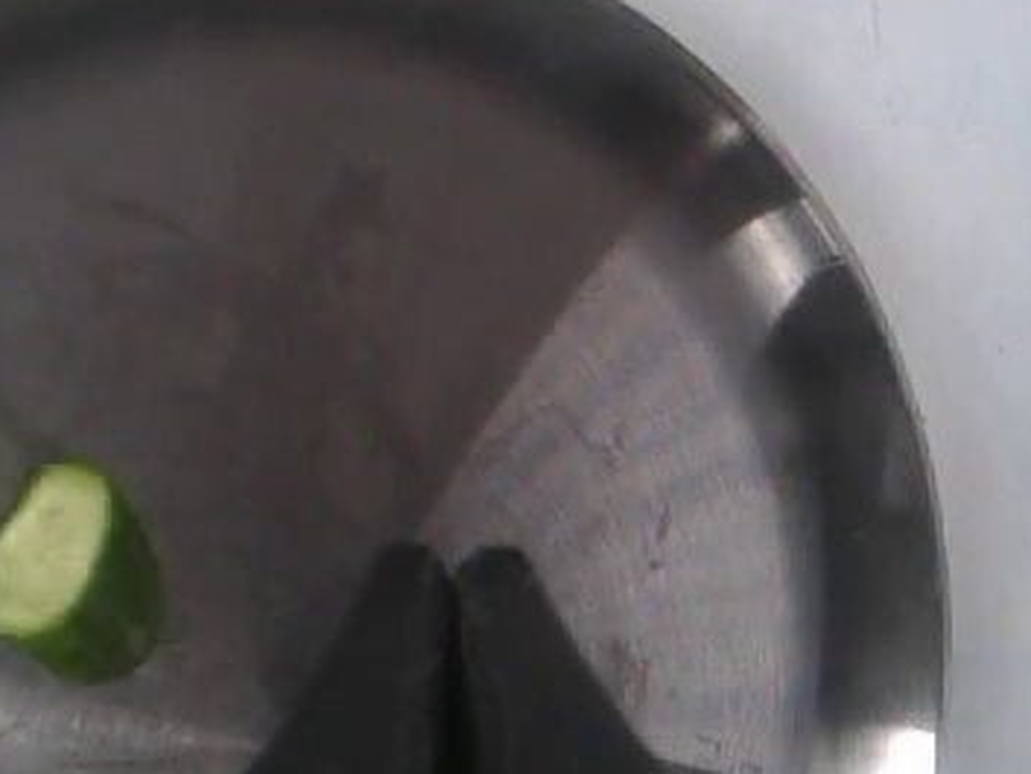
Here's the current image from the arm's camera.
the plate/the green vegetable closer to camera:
green vegetable
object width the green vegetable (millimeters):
27
